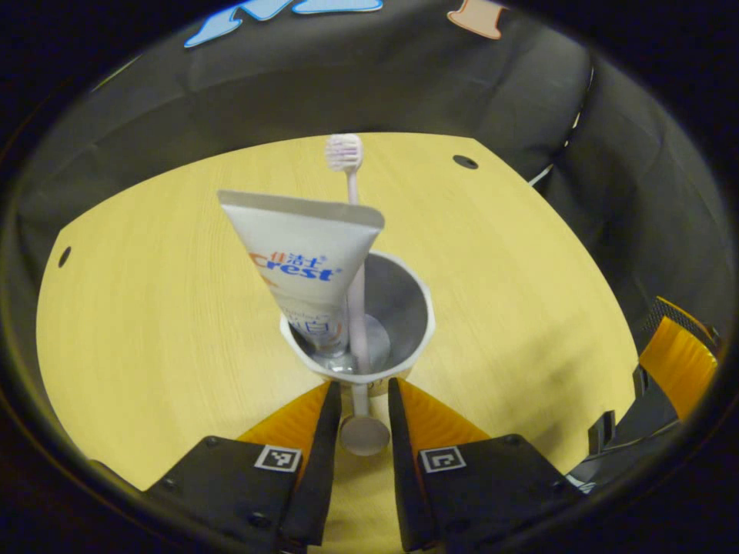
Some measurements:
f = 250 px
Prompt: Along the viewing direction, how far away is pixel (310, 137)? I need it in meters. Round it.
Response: 0.39 meters

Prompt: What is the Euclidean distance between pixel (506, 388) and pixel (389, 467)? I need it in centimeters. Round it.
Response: 14 centimeters

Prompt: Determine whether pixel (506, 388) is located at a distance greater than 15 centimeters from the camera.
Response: yes

